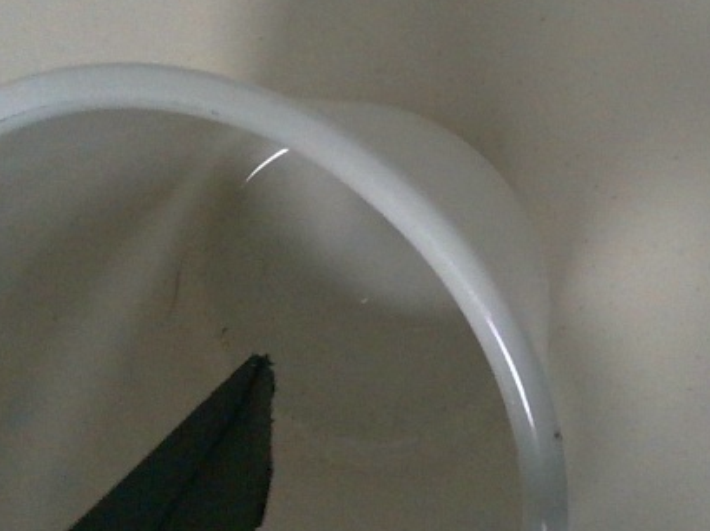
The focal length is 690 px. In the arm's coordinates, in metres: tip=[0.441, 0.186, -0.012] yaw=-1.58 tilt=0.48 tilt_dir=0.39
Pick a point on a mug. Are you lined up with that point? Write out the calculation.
Mug: at (447, 216)
Spot straight below the gripper: (515, 282)
Error right in the picture ≈ -0.002 m
Error up in the picture ≈ 0.024 m
Picture right, in the arm's axes = (cos(yaw), sin(yaw)) = (cos(-1.58), sin(-1.58)) = (-0.009, -1.000)
Picture up, in the arm's axes = (-sin(yaw), cos(yaw)) = (1.000, -0.009)
Move = error right × picture right + error up × picture up = -0.002 × (-0.009, -1.000) + 0.024 × (1.000, -0.009) = (0.024, 0.002) m
New position = tip + move = (0.441, 0.186) + (0.024, 0.002) = (0.465, 0.188) m
Length of the move = √(0.024² + 0.002²) = 0.024 m
Lined up (within 0.02 m)? 0.024 ≥ 0.02, so no
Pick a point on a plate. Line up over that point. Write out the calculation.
Plate: at (377, 285)
Spot straight below the gripper: (515, 282)
Error right in the picture ≈ -0.031 m
Error up in the picture ≈ 0.000 m
Picture right, in the arm's axes = (cos(yaw), sin(yaw)) = (cos(-1.58), sin(-1.58)) = (-0.009, -1.000)
Picture up, in the arm's axes = (-sin(yaw), cos(yaw)) = (1.000, -0.009)
Move = error right × picture right + error up × picture up = -0.031 × (-0.009, -1.000) + 0.000 × (1.000, -0.009) = (0.000, 0.031) m
New position = tip + move = (0.441, 0.186) + (0.000, 0.031) = (0.441, 0.217) m
Length of the move = √(0.000² + 0.031²) = 0.031 m
Lined up to begin with (within 0.02 m)? 0.031 ≥ 0.02, so no
